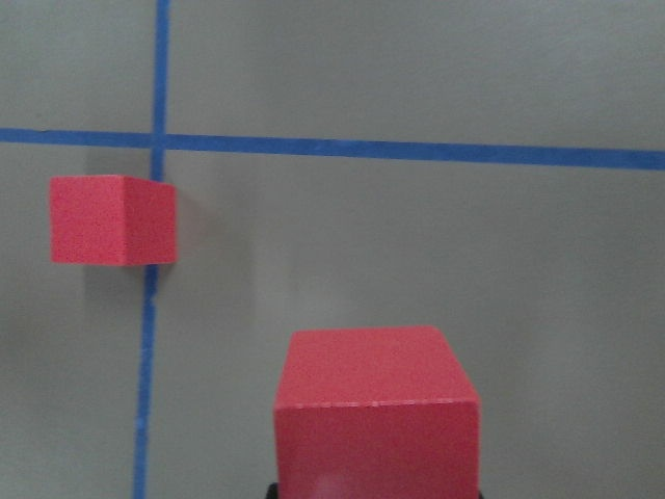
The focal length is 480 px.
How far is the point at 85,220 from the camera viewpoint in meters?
0.27

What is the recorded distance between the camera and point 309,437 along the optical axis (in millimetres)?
115

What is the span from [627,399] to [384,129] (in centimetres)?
19.1

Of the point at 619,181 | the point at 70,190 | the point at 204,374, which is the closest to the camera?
the point at 619,181

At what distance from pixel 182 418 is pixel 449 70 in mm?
267

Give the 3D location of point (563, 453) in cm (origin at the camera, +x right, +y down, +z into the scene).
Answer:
(12.1, 10.8, 25.1)

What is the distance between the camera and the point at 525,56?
0.836ft

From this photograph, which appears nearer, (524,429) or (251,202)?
(524,429)

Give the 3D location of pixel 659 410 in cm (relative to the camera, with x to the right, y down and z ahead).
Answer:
(16.4, 8.1, 23.9)

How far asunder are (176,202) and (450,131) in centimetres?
17.5

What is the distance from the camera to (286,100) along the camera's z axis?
289 millimetres

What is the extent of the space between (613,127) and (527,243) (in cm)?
7.2

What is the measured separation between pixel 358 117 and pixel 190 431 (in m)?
0.22

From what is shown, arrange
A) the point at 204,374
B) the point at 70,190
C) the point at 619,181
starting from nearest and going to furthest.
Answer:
the point at 619,181
the point at 70,190
the point at 204,374

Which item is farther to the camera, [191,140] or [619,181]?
[191,140]

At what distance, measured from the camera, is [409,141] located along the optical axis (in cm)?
27.1

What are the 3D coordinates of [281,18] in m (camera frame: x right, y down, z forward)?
(-0.031, -0.139, 0.290)

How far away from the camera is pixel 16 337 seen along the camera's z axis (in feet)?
1.12

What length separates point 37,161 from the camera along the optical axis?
33.7 centimetres

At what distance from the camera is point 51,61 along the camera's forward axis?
33.3cm

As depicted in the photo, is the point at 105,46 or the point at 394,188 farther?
the point at 105,46

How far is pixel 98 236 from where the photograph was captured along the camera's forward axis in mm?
263

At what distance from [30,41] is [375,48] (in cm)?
24.9
